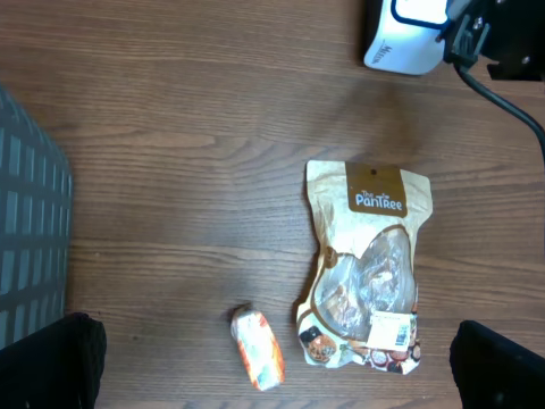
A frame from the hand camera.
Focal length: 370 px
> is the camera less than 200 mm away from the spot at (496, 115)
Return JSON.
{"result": false}
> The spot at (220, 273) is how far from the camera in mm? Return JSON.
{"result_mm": 400}
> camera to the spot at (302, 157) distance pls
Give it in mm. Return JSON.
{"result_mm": 427}
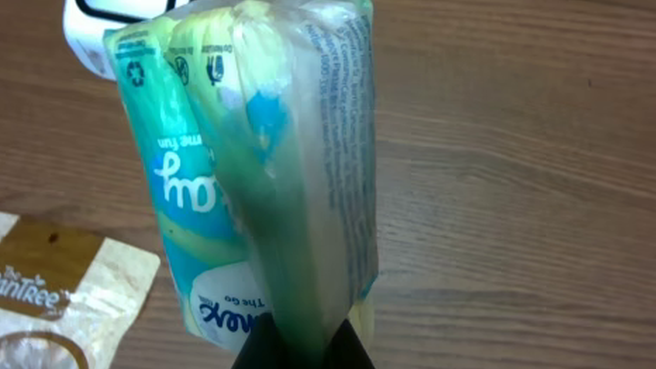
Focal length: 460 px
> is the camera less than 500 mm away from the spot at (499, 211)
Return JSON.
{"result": true}
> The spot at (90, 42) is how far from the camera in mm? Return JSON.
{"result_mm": 319}
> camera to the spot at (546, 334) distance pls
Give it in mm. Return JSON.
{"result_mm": 337}
